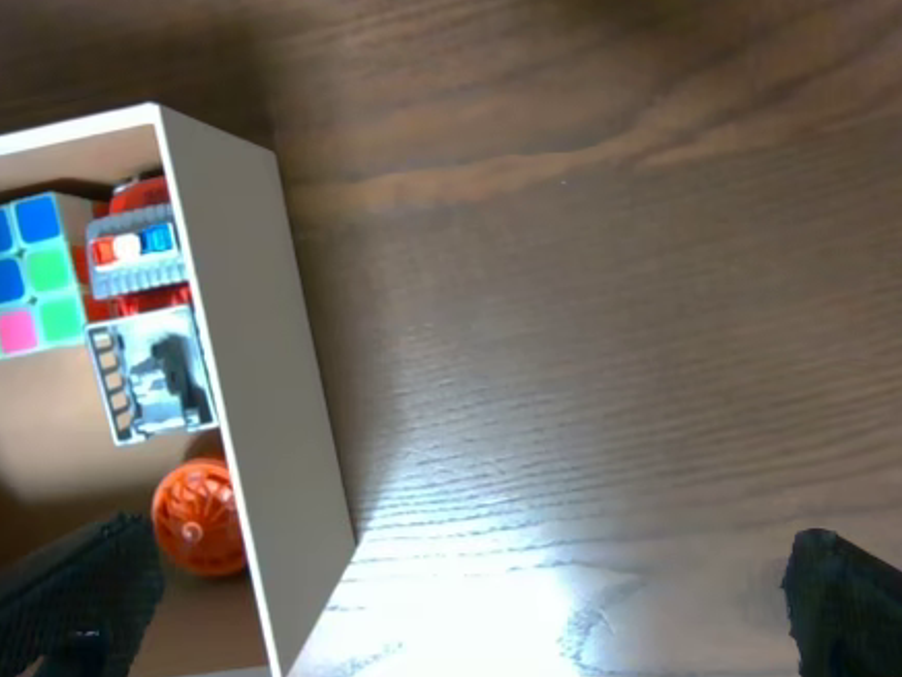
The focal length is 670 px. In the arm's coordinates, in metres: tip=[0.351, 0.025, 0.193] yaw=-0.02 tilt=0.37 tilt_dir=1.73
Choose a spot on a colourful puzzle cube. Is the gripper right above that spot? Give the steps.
Colourful puzzle cube: at (11, 289)
Where the gripper would land: (500, 378)
Gap right in the image ≈ -0.184 m
Gap up in the image ≈ 0.038 m
Image right, in the arm's axes = (cos(yaw), sin(yaw)) = (cos(-0.02), sin(-0.02)) = (1.000, -0.020)
Image up, in the arm's axes = (-sin(yaw), cos(yaw)) = (0.020, 1.000)
Move = gap right × image right + gap up × image up = -0.184 × (1.000, -0.020) + 0.038 × (0.020, 1.000) = (-0.183, 0.042) m
Target = tip + move = (0.351, 0.025) + (-0.183, 0.042) = (0.168, 0.067) m
Length of the move = √((-0.183)² + 0.042²) = 0.188 m
Lined up (within 0.02 m)? 0.188 ≥ 0.02, so no
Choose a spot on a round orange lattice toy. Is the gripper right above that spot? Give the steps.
Round orange lattice toy: at (195, 514)
Where the gripper would land: (500, 378)
Gap right in the image ≈ -0.126 m
Gap up in the image ≈ -0.056 m
Image right, in the arm's axes = (cos(yaw), sin(yaw)) = (cos(-0.02), sin(-0.02)) = (1.000, -0.020)
Image up, in the arm's axes = (-sin(yaw), cos(yaw)) = (0.020, 1.000)
Move = gap right × image right + gap up × image up = -0.126 × (1.000, -0.020) + (-0.056) × (0.020, 1.000) = (-0.127, -0.053) m
Target = tip + move = (0.351, 0.025) + (-0.127, -0.053) = (0.224, -0.028) m
Length of the move = √((-0.127)² + (-0.053)²) = 0.138 m
Lined up (within 0.02 m)? 0.138 ≥ 0.02, so no
